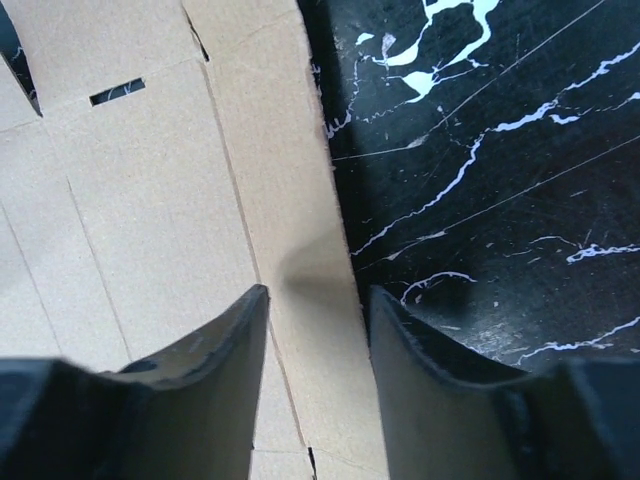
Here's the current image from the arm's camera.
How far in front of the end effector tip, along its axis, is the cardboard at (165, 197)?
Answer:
1.7 inches.
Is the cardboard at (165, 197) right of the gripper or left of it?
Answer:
Left.
